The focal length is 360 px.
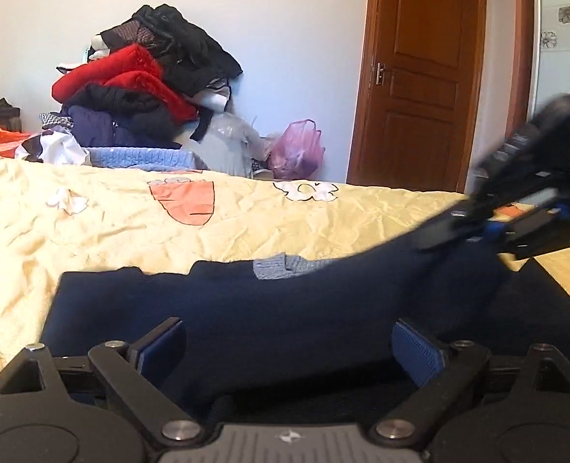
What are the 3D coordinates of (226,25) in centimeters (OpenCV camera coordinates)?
(-36.1, -125.7, 194.6)

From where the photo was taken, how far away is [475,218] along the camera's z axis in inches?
8.26

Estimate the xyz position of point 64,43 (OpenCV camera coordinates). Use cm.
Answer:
(-145.1, -124.2, 183.8)

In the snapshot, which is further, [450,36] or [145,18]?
[450,36]

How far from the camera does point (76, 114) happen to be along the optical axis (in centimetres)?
132.2

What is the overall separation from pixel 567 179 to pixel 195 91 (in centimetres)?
165.0

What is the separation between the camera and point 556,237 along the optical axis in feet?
0.67

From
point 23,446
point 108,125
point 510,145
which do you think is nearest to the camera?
point 23,446

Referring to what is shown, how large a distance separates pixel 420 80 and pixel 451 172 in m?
0.69

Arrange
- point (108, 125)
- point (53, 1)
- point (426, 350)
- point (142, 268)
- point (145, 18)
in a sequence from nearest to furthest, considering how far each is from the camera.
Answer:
point (426, 350)
point (142, 268)
point (108, 125)
point (145, 18)
point (53, 1)

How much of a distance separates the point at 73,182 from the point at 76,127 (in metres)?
1.06

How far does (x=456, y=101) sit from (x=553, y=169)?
8.032 ft

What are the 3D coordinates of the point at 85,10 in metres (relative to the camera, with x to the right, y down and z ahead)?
(-1.300, -1.434, 1.780)

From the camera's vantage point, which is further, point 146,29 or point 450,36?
point 450,36

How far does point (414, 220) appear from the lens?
485 millimetres

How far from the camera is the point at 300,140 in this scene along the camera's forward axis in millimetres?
1936

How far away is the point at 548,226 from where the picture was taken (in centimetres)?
20.3

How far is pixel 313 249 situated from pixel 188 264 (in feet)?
0.41

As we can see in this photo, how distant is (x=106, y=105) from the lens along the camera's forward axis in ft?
4.34

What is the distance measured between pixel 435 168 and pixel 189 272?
2.41 metres

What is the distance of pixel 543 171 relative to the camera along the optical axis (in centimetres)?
17.7

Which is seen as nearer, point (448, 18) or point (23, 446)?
point (23, 446)

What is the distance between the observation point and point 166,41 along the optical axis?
4.967 feet
